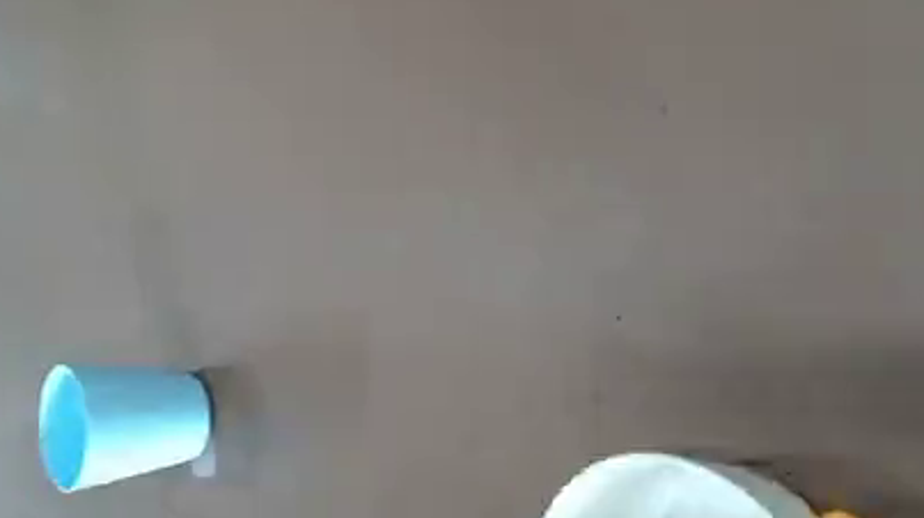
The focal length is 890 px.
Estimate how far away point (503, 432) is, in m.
0.399
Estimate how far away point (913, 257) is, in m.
0.277
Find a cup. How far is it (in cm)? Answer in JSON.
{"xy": [111, 422], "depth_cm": 51.2}
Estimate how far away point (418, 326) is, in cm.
43.2
